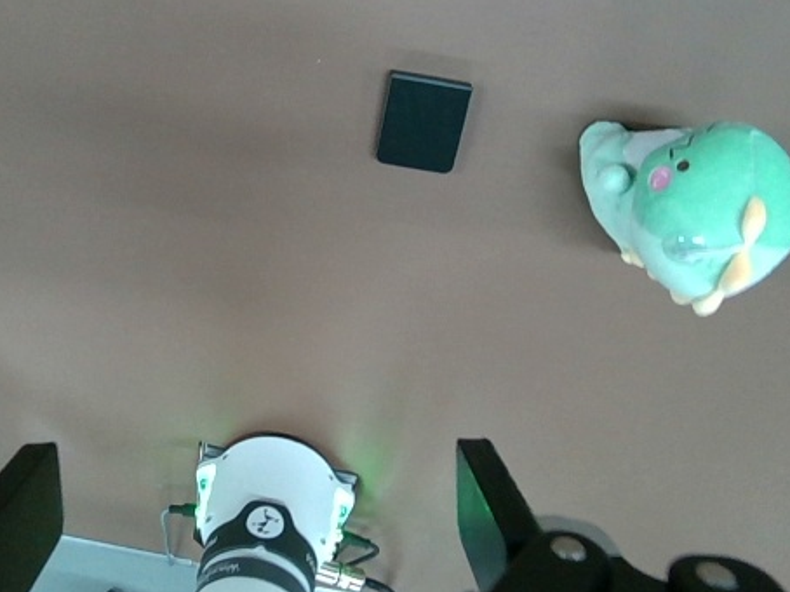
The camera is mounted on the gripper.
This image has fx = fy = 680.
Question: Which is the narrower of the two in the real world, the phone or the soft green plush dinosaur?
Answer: The phone

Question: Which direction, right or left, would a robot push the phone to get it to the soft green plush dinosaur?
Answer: Right

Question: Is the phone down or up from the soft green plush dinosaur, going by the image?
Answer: Up

